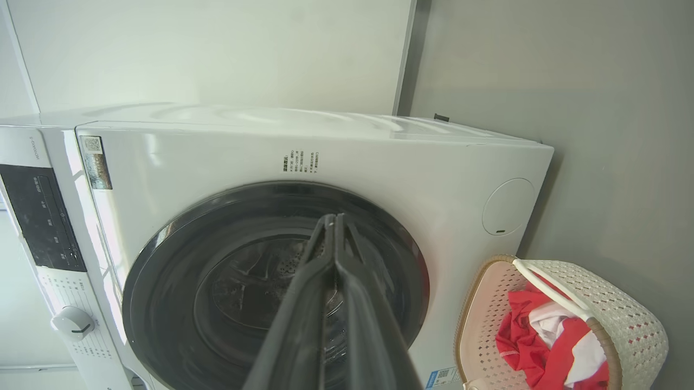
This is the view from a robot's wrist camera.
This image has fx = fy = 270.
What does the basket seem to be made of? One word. Plastic
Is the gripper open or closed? Closed, or nearly so
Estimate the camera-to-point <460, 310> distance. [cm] 54cm
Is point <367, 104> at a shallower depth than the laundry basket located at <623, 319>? no
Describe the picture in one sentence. A dark gripper is in front of a white front-loading washing machine, which appears turned on its side in the view, with a light-coloured basket of red and white laundry beside it.
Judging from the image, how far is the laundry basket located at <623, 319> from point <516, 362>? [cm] 21cm
